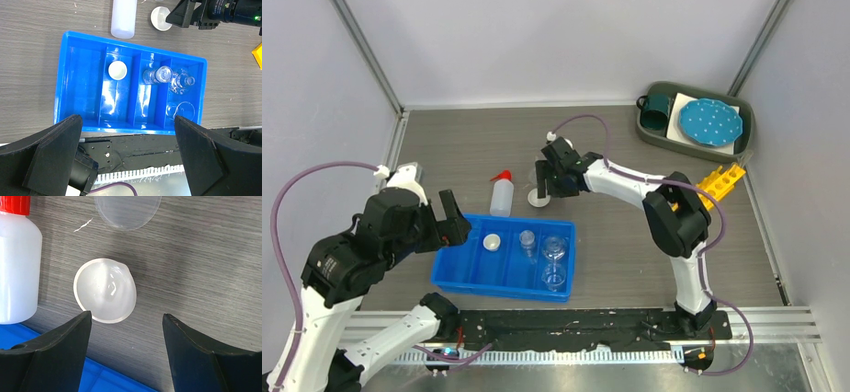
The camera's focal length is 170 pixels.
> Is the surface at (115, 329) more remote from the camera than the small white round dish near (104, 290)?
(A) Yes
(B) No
(A) Yes
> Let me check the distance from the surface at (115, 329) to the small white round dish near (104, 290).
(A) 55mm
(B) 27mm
(A) 55mm
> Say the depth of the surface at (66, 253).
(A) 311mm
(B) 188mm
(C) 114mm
(B) 188mm
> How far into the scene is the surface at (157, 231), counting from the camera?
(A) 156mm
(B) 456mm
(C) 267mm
(A) 156mm
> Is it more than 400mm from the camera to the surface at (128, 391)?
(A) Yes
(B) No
(B) No
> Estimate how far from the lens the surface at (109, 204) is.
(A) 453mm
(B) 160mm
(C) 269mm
(B) 160mm
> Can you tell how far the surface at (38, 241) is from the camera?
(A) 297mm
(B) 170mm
(B) 170mm
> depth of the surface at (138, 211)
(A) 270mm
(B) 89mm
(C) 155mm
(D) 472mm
(C) 155mm
